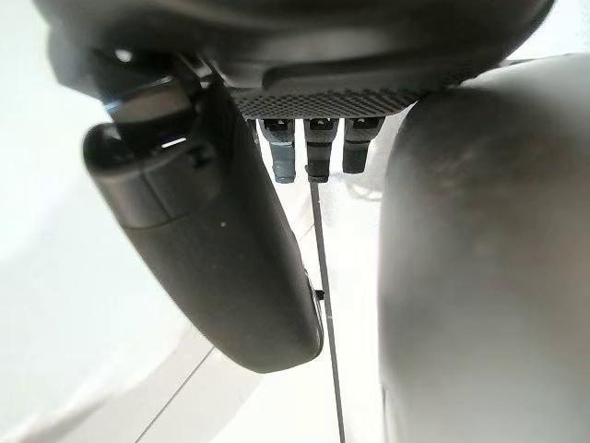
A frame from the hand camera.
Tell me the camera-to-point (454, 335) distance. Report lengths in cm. Relative to the camera, point (454, 335) sits at a depth of 5 centimeters.
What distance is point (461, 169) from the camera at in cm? Looking through the camera, point (461, 169) is about 7 centimeters away.
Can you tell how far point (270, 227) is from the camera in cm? Point (270, 227) lies at roughly 7 centimeters from the camera.
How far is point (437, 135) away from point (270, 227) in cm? The straight-line distance between point (437, 135) and point (270, 227) is 5 centimeters.
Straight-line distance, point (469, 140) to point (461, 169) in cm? A straight line from point (469, 140) to point (461, 169) would be 1 centimeter long.
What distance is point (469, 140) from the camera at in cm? Point (469, 140) sits 7 centimeters from the camera.
